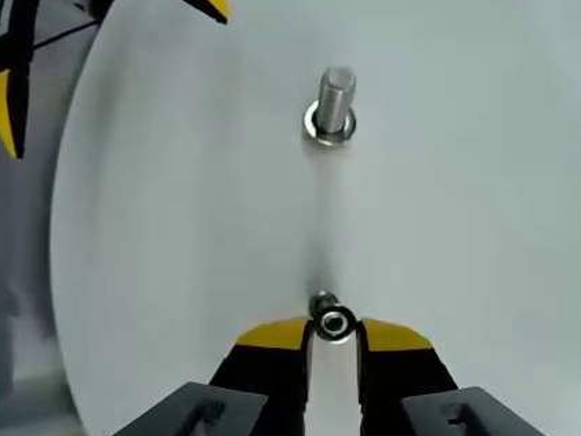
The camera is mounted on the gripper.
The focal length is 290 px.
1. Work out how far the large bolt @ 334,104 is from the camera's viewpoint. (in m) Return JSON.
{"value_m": 0.151}
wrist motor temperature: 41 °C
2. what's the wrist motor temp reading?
The wrist motor temperature reads 41 °C.
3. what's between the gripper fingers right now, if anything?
The gripper has a small shiny metal part with a round, ring-like end between its fingertips.
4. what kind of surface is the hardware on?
Smooth white surface with a curved edge
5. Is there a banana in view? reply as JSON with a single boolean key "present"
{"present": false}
